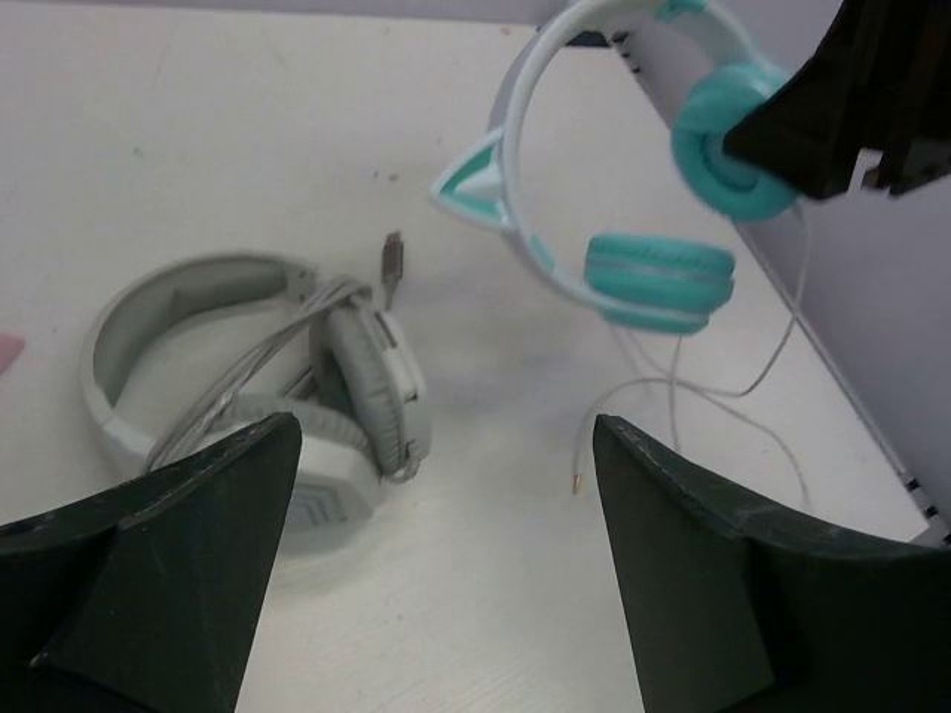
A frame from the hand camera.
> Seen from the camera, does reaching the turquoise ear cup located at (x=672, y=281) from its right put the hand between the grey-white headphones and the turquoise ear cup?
No
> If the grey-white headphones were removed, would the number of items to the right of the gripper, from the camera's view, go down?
No
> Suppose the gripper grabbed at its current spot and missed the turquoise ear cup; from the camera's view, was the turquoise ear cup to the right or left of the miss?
Right
